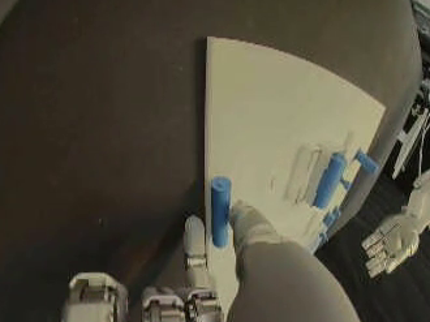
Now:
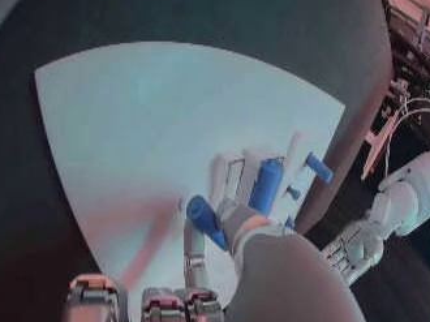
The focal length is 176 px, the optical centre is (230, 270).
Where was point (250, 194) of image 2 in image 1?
[319, 181]
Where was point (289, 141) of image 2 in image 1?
[345, 138]
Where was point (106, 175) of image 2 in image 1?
[234, 142]
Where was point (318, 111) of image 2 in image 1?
[366, 113]
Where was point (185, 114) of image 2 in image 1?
[289, 107]
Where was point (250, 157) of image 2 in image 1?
[324, 148]
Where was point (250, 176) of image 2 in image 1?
[321, 165]
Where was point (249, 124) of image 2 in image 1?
[323, 122]
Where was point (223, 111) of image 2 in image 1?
[310, 110]
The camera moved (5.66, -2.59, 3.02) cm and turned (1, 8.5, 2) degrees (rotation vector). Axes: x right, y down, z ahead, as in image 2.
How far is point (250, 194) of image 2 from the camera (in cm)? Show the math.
In image 1: (319, 181)
Lens distortion: too large to triangulate
Estimated depth ≈ 17.5 cm
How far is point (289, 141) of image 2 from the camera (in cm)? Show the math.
In image 1: (345, 138)
Lens distortion: too large to triangulate
Estimated depth ≈ 18.8 cm
